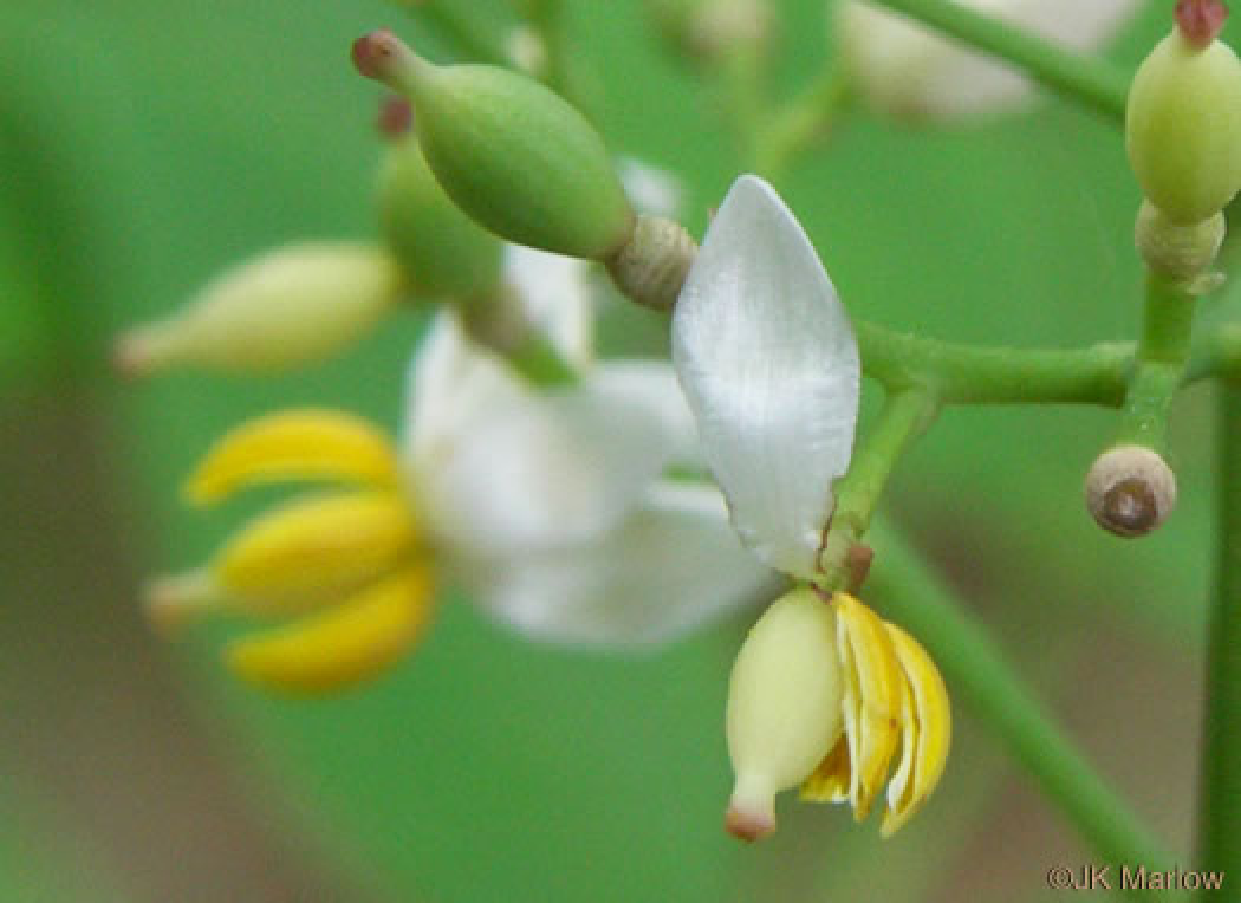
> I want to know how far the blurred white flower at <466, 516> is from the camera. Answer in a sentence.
The z-distance from the camera to the blurred white flower at <466, 516> is 71 mm.
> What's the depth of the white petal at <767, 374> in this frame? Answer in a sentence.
Along the camera's viewing axis, the white petal at <767, 374> is 54 mm out.
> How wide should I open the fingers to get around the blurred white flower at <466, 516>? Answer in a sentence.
A gripper closing on the blurred white flower at <466, 516> needs an opening of about 6 mm.
